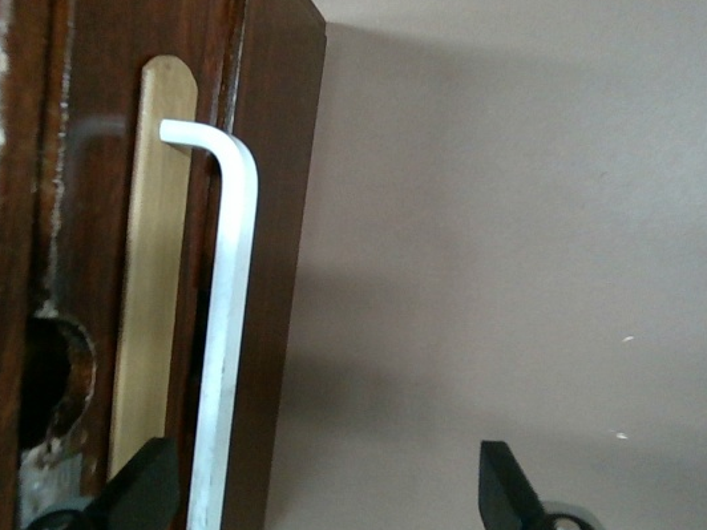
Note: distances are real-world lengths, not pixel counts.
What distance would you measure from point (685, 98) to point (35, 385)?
1.033ft

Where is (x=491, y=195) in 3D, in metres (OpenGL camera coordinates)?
(0.079, 0.040, -0.295)

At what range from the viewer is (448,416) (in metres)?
0.307

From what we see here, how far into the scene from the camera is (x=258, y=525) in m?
0.326

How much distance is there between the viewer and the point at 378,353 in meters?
0.316

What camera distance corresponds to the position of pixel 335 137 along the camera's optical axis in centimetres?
31.6

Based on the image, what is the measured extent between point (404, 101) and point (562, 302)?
0.148 m

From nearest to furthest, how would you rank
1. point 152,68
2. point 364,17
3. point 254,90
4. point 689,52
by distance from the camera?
point 152,68 < point 254,90 < point 689,52 < point 364,17

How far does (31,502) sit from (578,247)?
0.881 ft

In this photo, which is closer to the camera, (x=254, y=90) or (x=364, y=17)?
(x=254, y=90)

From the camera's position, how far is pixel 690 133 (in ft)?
0.879

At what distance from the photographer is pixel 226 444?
182 millimetres

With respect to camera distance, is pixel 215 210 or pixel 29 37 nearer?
pixel 29 37

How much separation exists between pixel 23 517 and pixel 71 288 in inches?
2.54

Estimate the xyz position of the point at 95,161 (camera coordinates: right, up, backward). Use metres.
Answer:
(-0.073, 0.029, -0.146)

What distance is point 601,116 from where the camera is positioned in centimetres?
27.8

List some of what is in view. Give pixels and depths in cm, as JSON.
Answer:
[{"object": "handle", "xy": [222, 347], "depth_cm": 17.1}]

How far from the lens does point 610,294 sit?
0.281 metres
